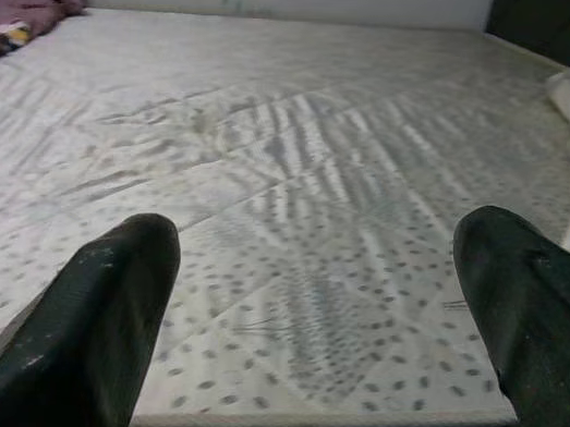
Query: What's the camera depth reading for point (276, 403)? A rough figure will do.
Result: about 25 cm
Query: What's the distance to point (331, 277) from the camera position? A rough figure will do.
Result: about 35 cm
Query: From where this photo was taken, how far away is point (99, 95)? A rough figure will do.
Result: about 66 cm
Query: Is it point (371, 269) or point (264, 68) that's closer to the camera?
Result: point (371, 269)
